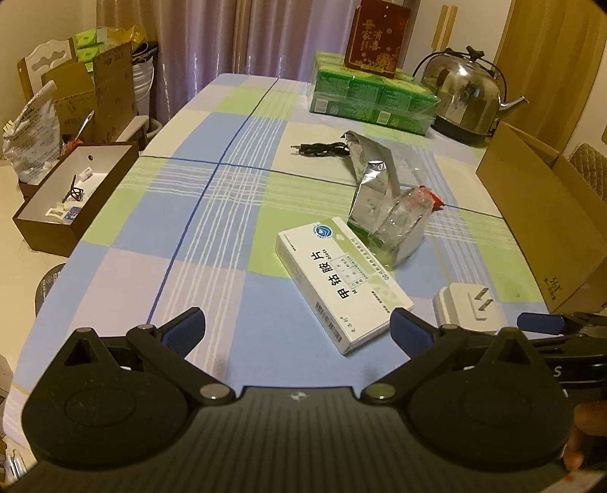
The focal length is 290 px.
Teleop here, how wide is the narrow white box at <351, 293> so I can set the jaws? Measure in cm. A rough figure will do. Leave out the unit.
7

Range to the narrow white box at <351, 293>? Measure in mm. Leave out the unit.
224

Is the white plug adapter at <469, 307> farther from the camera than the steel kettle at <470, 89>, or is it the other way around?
steel kettle

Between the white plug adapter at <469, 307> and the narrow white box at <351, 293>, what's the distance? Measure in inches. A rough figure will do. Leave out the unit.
5

